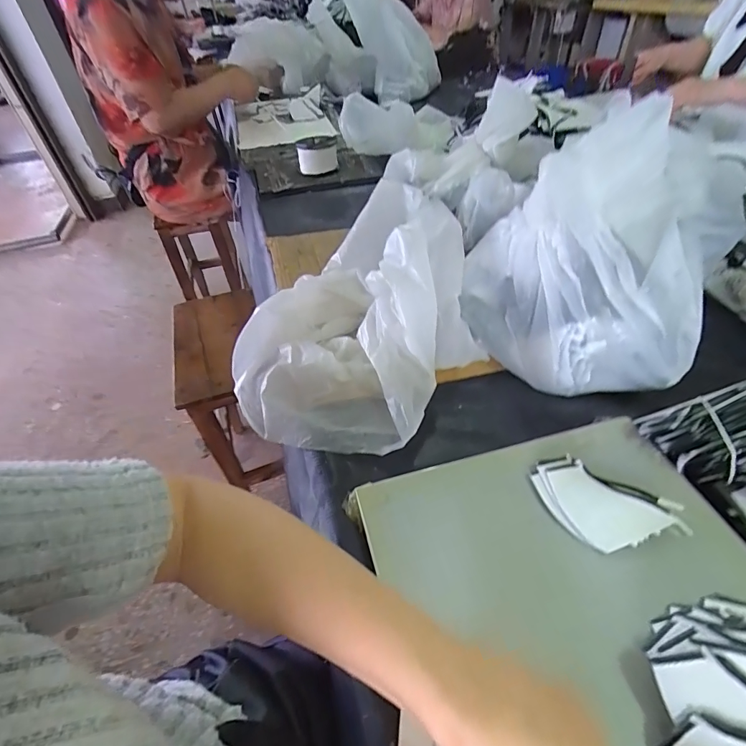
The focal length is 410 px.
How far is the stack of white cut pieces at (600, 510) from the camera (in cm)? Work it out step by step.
Endpoints: (535, 464), (691, 534)
True size ≈ 14.4 cm
Apparent size = √((691 − 535)² + (534 − 464)²) = 171 px
Depth = focal length × true size ÷ apparent size = 410 × 14.4 ÷ 171 = 34.5 cm
